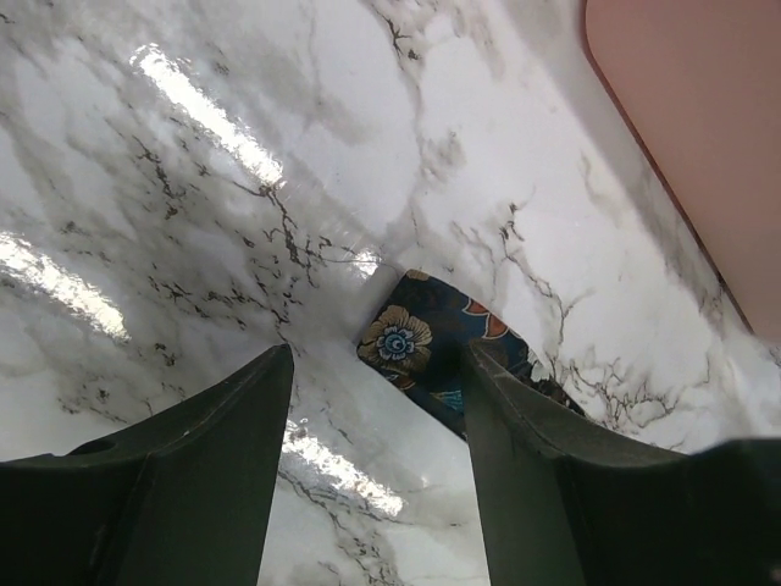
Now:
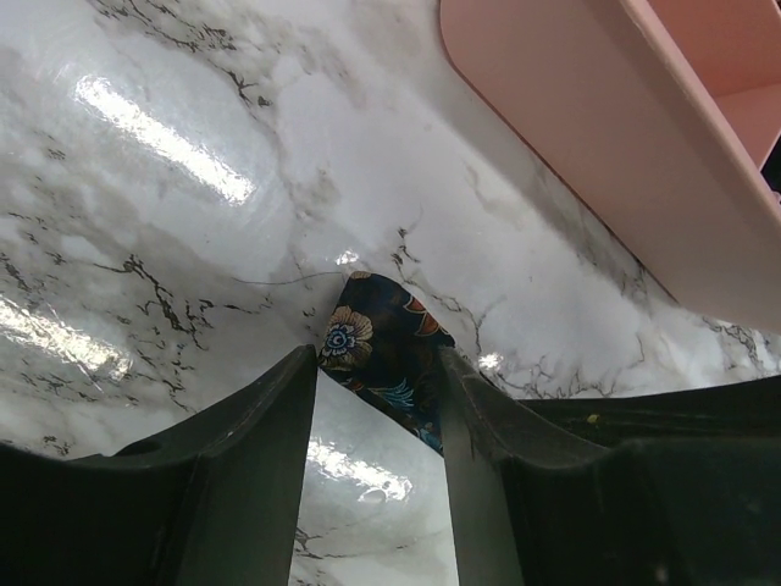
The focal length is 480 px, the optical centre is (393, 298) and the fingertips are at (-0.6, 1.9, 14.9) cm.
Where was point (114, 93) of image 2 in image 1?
[284, 20]
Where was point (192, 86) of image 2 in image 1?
[353, 27]
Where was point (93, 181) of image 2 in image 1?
[249, 101]
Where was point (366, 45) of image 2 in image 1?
[513, 19]
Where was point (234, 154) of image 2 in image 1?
[378, 100]
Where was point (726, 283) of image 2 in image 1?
out of view
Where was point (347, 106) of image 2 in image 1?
[486, 74]
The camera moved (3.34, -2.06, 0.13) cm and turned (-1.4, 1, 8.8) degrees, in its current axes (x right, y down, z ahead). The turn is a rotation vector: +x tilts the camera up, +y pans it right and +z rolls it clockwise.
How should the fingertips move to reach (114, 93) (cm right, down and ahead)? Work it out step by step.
Match in image 1: (284, 20)
Lens distortion: small
Corrected for the turn = (284, 20) rotated by (1.4, -1, -8.8) degrees = (231, 24)
Shift in x = 231 - 114 = 117 px
Pixels from centre = 231 - 393 = -162 px
Depth = (focal length · move right - pixels from centre · move ahead) / shift = (480 · 3.34 - (-162) · 0.13) / 117 = (1603.2 - (-21.06)) / 117 = 1624.26 / 117 = 13.9 cm
Right of the camera ≈ -8.3 cm
Down from the camera ≈ -6.0 cm
From the fingertips = (right, down, depth) - fingertips = (-8.3, -6.0, 13.9) - (-0.6, 1.9, 14.9) = (-7.7, -7.9, -1.0) cm
Between the fingers? no
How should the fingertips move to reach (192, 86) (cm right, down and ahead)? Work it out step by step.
Match in image 1: (353, 27)
Lens distortion: small
Corrected for the turn = (353, 27) rotated by (1.4, -1, -8.8) degrees = (301, 21)
Shift in x = 301 - 192 = 109 px
Pixels from centre = 301 - 393 = -92 px
Depth = (focal length · move right - pixels from centre · move ahead) / shift = (480 · 3.34 - (-92) · 0.13) / 109 = (1603.2 - (-11.96)) / 109 = 1615.16 / 109 = 14.8 cm
Right of the camera = (x - centre x) · depth / focal length = (192 - 393) · 14.8 / 480 = -6.2 cm
Down from the camera = (y - centre y) · depth / focal length = (86 - 298) · 14.8 / 480 = -6.5 cm
From the fingertips = (right, down, depth) - fingertips = (-6.2, -6.5, 14.8) - (-0.6, 1.9, 14.9) = (-5.6, -8.4, -0.1) cm
Between the fingers? no
